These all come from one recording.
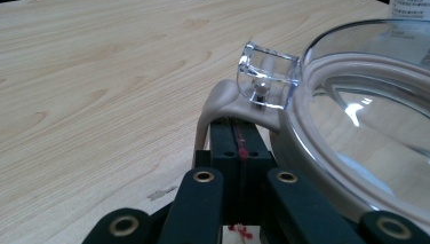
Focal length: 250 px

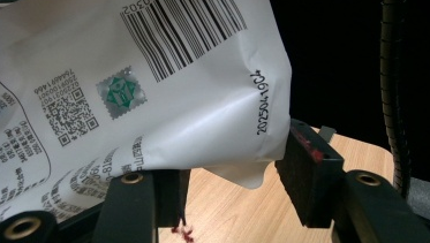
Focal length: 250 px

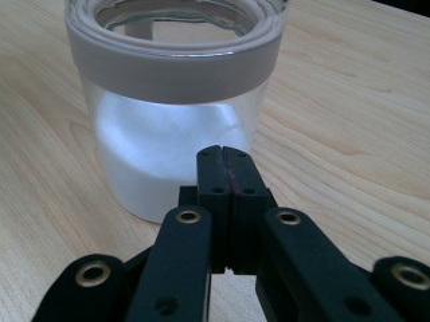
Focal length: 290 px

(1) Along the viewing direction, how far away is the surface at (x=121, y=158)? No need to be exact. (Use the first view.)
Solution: Around 7 inches.
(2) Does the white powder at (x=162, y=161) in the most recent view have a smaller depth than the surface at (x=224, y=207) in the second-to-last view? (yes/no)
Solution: Yes.
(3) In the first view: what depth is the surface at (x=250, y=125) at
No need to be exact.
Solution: Around 4 inches.
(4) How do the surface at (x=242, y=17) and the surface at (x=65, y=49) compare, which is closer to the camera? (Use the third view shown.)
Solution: The surface at (x=242, y=17).
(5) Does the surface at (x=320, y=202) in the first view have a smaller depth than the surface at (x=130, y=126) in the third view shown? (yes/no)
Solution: Yes.
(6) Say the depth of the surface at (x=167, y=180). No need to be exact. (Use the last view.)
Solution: Around 5 inches.
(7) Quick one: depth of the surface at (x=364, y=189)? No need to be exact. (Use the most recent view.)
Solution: Around 7 inches.
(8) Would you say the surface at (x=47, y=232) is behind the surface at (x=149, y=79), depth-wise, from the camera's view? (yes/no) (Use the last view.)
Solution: Yes.
